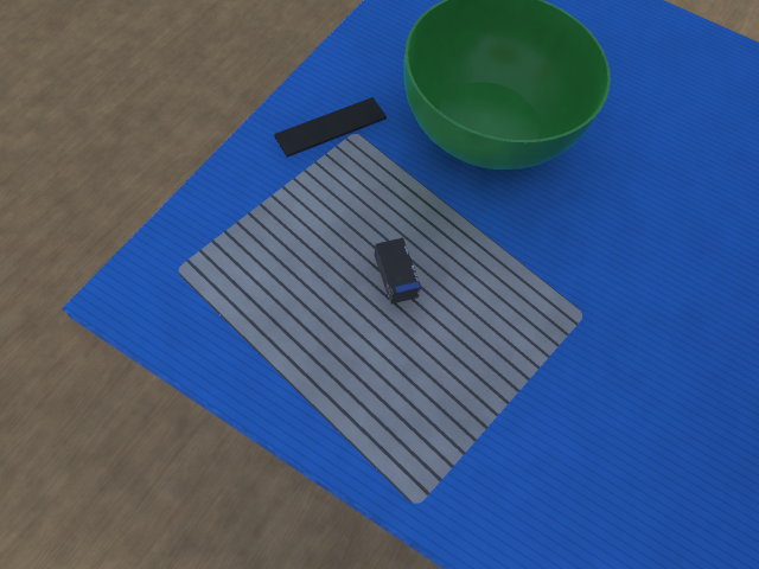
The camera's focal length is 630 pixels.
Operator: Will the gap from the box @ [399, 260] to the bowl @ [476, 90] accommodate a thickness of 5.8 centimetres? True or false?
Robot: true
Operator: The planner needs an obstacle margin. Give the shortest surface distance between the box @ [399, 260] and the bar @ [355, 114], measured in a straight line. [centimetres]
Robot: roughly 16.3 centimetres
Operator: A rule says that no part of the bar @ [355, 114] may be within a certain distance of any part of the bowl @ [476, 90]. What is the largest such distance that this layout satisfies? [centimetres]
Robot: roughly 4.3 centimetres
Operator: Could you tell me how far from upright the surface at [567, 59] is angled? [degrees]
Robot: roughly 18 degrees
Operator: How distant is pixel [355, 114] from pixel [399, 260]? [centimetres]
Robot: roughly 22.2 centimetres
